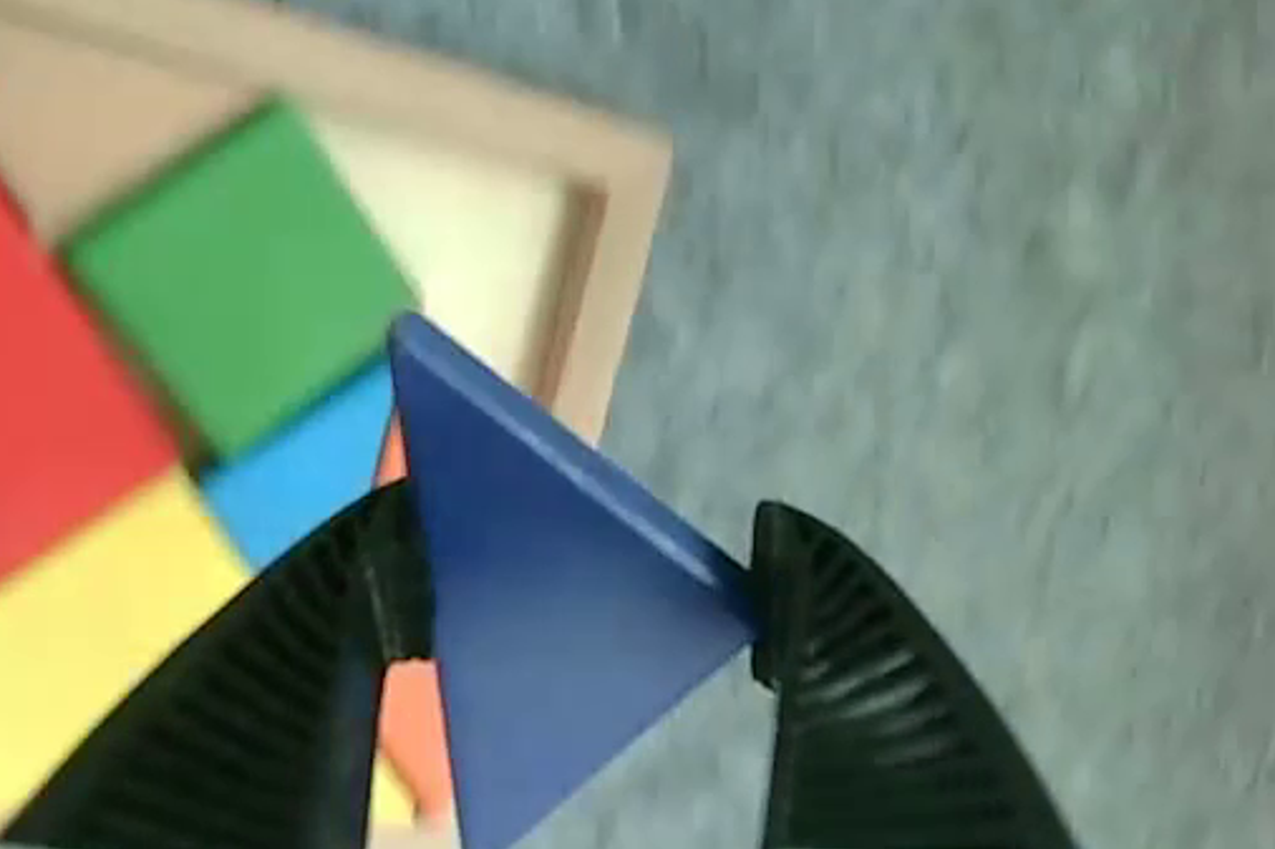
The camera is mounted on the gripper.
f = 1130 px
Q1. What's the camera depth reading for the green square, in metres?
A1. 0.155

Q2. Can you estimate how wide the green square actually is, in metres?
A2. 0.035

